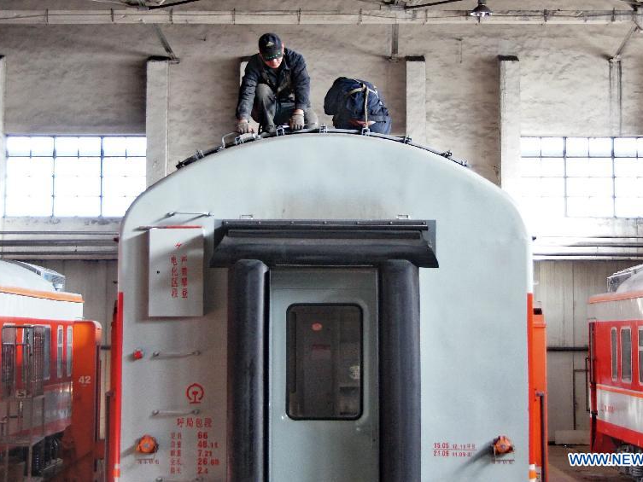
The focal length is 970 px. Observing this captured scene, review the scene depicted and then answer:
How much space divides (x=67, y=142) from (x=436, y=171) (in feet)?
54.2

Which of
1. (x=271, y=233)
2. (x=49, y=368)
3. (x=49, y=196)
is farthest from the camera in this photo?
(x=49, y=196)

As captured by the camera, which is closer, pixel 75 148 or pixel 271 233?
pixel 271 233

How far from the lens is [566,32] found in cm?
2158

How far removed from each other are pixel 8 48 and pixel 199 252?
1707 centimetres

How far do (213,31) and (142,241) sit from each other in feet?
52.0

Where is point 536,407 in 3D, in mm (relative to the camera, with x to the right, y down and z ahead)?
(1381, 1069, 6200)

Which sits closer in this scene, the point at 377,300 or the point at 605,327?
the point at 377,300

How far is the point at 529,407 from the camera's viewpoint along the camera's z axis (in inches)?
234

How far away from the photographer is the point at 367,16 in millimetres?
19519

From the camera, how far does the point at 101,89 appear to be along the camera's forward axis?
21266mm

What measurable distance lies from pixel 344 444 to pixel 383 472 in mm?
326

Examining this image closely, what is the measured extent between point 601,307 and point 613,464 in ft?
8.61

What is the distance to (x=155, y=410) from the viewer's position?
237 inches

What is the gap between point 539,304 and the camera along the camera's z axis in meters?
21.3

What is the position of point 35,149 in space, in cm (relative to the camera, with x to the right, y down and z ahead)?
(-630, -201, 2123)

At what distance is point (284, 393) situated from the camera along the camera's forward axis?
233 inches

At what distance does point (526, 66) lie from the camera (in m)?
21.5

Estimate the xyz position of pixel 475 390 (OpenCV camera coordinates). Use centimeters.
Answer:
(94, 92, 594)

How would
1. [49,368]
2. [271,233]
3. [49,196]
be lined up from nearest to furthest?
[271,233]
[49,368]
[49,196]

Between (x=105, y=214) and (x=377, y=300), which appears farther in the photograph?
(x=105, y=214)

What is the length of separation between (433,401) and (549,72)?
660 inches

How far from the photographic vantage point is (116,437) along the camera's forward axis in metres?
6.01
